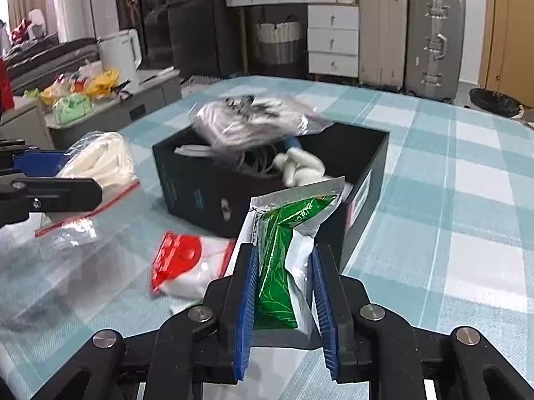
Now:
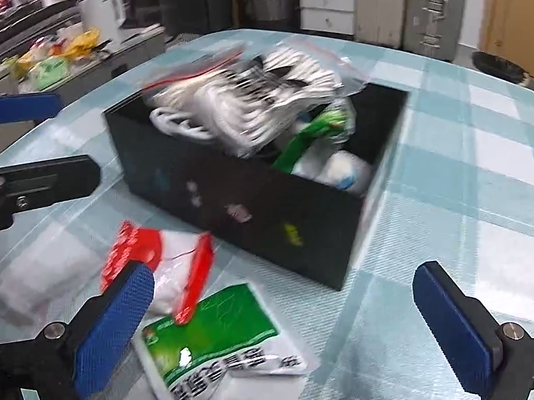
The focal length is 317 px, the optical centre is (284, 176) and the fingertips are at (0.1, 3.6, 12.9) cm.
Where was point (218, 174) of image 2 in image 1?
[242, 192]
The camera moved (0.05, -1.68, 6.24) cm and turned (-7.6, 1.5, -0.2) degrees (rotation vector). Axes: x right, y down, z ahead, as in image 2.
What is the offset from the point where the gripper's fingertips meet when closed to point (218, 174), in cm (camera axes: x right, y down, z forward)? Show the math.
Same point in image 1: (242, 192)
Lens distortion: small
Corrected for the turn = (242, 192) rotated by (7.6, -1.5, 0.2) degrees = (233, 150)
Parallax in y = 150 - 174 = -24 px
Pixels from centre = 150 - 176 = -26 px
Depth = (focal length × move down - pixels from centre × move ahead) / parallax = (317 × (-1.68) - (-26) × 6.24) / (-24) = (-532.56 - (-162.24)) / (-24) = -370.32 / (-24) = 15.4 cm
Right of the camera = (x - centre x) × depth / focal length = (218 - 284) × 15.4 / 317 = -3.2 cm
Down from the camera = (y - centre y) × depth / focal length = (174 - 176) × 15.4 / 317 = -0.1 cm
Offset = (right, down, depth) - fingertips = (-3.2, -0.1, 15.4) - (0.1, 3.6, 12.9) = (-3.3, -3.7, 2.5) cm
If I closed now, would that point be between the fingertips? no
